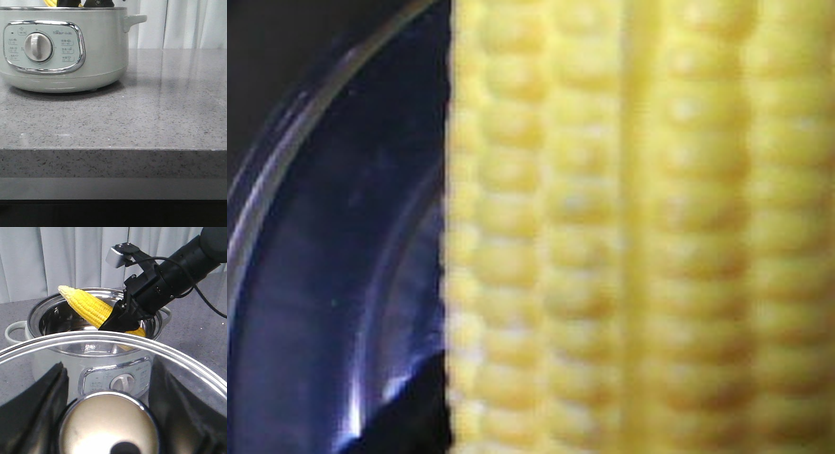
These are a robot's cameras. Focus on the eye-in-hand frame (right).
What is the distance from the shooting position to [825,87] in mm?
84

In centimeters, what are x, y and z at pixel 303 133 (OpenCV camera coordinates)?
(-4.2, -1.8, 19.8)

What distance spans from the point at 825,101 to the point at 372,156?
0.432 ft

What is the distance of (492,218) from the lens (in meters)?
0.089

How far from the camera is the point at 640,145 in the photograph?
0.270ft

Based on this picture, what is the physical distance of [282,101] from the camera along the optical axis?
0.194m

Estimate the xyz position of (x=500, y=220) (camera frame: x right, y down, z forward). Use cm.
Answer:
(-0.3, -0.1, 8.9)

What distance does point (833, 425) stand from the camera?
86mm

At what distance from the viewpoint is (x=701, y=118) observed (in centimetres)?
8.2

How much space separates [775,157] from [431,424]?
0.039m

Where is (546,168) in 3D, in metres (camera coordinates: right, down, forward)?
(0.001, -0.005, 0.086)

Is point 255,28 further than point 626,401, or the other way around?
point 255,28

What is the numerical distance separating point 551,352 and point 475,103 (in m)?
0.023

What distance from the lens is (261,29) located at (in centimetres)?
18.4

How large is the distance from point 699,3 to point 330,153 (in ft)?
0.425

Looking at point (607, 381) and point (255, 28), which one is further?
point (255, 28)

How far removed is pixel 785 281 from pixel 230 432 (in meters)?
0.140

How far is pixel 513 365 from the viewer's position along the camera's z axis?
8.8 cm

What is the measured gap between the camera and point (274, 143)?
196mm
